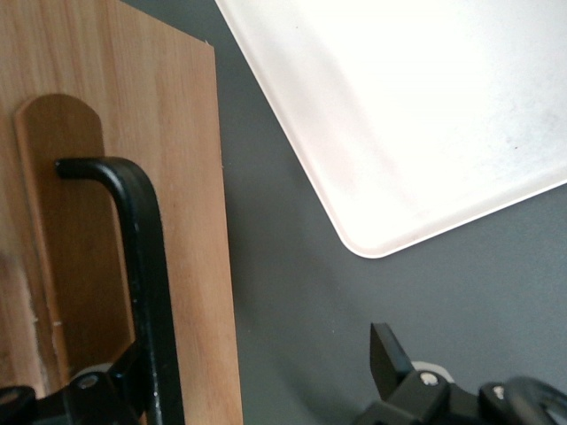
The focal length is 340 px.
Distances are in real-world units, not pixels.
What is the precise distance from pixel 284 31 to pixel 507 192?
26.7cm

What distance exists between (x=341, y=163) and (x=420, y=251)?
0.120 metres

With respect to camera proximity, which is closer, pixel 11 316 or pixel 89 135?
pixel 11 316

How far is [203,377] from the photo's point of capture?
19.7 centimetres

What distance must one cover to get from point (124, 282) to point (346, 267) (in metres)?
0.269

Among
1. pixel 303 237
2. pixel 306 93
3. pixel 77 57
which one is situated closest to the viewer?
pixel 77 57

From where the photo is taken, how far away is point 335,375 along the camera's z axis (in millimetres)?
412

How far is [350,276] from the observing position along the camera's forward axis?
379 millimetres

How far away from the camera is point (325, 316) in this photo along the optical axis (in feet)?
1.315

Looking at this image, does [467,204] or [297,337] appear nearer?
[467,204]

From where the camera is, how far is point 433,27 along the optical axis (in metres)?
0.302

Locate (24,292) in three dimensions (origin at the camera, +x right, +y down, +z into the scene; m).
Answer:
(-0.088, 0.027, 0.113)

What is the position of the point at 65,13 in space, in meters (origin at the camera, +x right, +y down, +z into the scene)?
(-0.085, -0.076, 0.129)

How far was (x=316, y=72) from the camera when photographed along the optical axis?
1.138ft

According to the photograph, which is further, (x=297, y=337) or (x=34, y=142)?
(x=297, y=337)

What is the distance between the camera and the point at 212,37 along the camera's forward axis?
0.383m

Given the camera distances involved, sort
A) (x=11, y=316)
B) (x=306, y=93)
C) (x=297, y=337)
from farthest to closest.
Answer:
(x=297, y=337), (x=306, y=93), (x=11, y=316)

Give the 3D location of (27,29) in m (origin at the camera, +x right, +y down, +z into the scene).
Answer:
(-0.090, -0.063, 0.117)

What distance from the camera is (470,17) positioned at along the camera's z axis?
291 millimetres

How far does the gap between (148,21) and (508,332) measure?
0.390 meters

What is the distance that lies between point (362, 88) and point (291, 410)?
1.329 feet

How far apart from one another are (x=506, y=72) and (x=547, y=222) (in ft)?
0.449

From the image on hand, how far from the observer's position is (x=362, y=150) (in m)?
0.345
